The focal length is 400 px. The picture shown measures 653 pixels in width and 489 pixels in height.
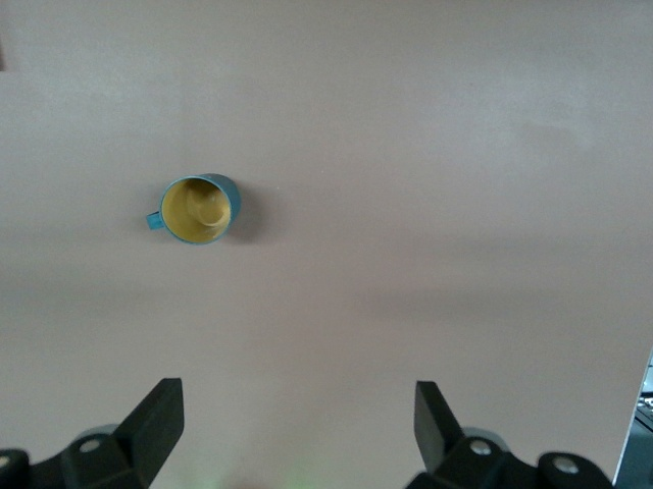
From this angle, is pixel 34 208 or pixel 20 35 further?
pixel 34 208

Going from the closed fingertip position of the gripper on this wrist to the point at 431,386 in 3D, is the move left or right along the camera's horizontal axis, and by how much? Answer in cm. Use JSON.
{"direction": "right", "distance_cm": 4.7}

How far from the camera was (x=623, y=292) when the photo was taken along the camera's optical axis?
624mm

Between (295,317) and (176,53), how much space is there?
0.396 meters

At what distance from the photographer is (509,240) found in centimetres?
59.0

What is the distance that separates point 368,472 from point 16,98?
0.769m

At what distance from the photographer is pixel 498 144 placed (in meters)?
0.554

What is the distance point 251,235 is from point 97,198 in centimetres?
21.6

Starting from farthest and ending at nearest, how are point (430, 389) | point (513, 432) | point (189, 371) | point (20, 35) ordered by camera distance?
point (513, 432)
point (189, 371)
point (20, 35)
point (430, 389)

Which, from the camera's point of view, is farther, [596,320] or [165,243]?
[596,320]

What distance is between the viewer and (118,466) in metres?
0.100

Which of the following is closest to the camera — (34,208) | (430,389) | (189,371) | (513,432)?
(430,389)

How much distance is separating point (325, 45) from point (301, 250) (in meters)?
0.277

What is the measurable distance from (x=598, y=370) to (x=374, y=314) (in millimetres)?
400

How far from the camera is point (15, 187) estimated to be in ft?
1.733

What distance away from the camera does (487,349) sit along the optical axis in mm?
634

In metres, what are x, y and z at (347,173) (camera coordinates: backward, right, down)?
(-0.551, 0.026, -0.101)

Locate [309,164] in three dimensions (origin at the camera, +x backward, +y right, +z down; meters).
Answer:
(-0.545, -0.027, -0.113)

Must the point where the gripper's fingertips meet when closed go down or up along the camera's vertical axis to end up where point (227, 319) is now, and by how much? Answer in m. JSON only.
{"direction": "down", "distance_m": 0.051}

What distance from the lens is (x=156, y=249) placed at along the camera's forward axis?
0.562 meters

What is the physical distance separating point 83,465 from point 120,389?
602mm

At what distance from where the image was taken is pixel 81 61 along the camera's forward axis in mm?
496

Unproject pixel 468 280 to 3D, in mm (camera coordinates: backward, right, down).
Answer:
(-602, 213, 53)

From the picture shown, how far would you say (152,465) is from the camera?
0.406ft

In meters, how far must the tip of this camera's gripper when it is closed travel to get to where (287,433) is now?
0.550

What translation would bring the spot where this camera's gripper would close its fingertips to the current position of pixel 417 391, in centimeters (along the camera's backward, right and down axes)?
(2.2, 4.3, -0.7)

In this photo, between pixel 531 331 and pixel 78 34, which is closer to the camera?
pixel 78 34
